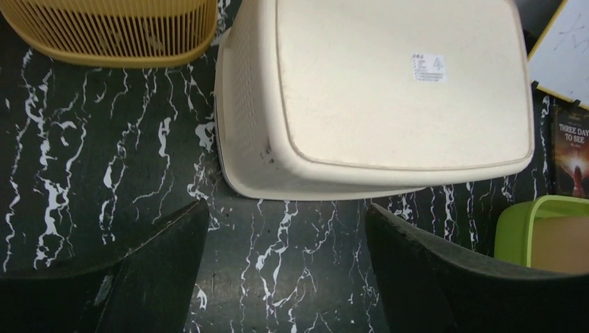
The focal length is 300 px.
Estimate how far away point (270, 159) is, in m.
0.259
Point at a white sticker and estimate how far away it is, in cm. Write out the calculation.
Location: (426, 67)
Opposite edges: (428, 54), (428, 81)
Apparent span = 81 − 54 = 27 px
Real span ≈ 2.9 cm
Distance = focal length × real span / apparent span = 300 × 2.9 / 27 = 32.2 cm
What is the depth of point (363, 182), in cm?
27.5
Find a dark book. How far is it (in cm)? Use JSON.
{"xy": [571, 156], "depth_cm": 68.3}
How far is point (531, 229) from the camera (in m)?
0.508
